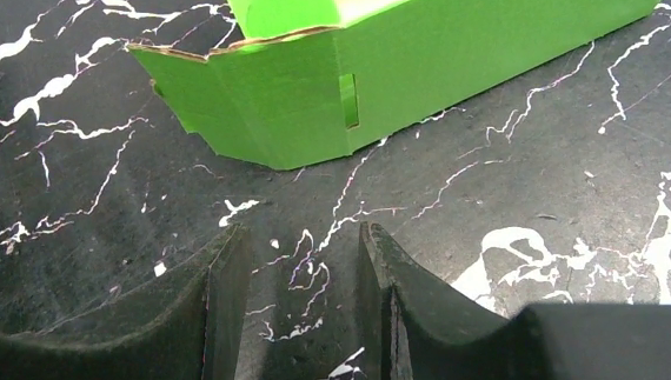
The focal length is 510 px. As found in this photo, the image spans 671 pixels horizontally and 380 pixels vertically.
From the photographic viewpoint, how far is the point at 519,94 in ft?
0.617

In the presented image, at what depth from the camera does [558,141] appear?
18.1 centimetres

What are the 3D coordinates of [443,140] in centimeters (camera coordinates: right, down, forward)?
(3.9, -1.8, 18.6)

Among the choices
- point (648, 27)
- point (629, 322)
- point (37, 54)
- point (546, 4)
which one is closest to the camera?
point (629, 322)

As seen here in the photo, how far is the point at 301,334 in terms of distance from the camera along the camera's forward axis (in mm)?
170

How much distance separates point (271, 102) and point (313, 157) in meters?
0.042

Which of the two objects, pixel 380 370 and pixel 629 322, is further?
pixel 380 370

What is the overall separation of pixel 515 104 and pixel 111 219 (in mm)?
157

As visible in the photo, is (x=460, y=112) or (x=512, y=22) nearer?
(x=512, y=22)

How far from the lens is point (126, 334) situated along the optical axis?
2.70 inches

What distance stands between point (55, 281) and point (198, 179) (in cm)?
6.4

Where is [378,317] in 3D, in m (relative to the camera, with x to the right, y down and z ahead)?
(0.009, 0.026, 0.104)

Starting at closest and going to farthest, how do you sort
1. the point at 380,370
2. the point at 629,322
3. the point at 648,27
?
the point at 629,322 → the point at 380,370 → the point at 648,27

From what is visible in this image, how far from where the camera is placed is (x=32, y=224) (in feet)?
0.638

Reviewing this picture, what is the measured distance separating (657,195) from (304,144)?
0.391 ft

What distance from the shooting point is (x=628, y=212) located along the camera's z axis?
17.1 centimetres

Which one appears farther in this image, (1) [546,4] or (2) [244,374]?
(2) [244,374]

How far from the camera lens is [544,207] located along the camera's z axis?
0.571 ft

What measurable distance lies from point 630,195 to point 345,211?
96 millimetres

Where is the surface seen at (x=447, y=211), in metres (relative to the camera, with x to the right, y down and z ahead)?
(0.039, 0.007, 0.178)

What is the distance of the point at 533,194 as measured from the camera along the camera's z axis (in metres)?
0.176

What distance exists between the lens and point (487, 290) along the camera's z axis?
6.62 inches

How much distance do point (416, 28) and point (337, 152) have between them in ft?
0.198
